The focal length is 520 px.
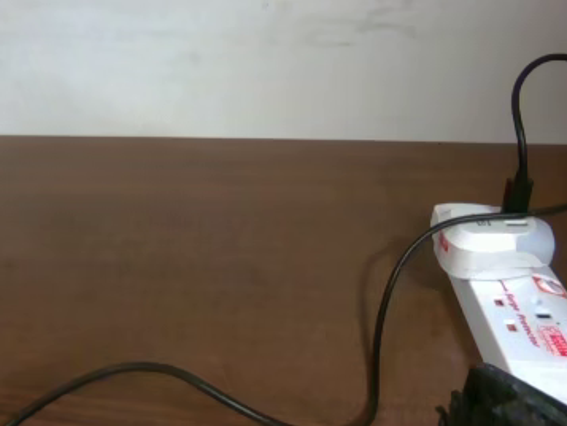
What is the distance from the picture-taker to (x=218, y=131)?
24.68 inches

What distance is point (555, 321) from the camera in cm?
33.2

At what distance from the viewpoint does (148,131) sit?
2.047 ft

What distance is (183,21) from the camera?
0.558m

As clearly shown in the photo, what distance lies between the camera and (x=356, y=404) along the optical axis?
0.996 feet

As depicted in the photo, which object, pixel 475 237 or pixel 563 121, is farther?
pixel 563 121

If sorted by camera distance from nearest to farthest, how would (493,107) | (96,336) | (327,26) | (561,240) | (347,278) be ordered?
1. (96,336)
2. (347,278)
3. (561,240)
4. (327,26)
5. (493,107)

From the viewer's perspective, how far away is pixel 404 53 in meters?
0.586

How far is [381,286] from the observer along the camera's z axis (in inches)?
15.61

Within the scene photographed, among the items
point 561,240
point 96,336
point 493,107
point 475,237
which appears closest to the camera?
point 96,336

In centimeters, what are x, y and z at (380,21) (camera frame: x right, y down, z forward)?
(10.3, -20.8, 56.8)

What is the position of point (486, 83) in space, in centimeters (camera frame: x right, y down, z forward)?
(22.6, -14.6, 60.7)

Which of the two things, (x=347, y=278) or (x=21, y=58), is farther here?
(x=21, y=58)

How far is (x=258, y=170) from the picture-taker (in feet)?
1.823

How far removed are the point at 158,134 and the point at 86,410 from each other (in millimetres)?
404

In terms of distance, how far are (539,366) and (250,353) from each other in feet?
0.532

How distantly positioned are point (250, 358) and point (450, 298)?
0.156m

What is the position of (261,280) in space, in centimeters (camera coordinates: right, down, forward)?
(-1.8, 5.1, 39.4)

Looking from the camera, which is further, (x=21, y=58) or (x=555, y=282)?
(x=21, y=58)

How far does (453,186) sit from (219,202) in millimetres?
234

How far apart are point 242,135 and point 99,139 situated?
0.584 feet

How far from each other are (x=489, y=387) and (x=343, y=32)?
53.2 centimetres

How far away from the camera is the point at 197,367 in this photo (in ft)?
1.042
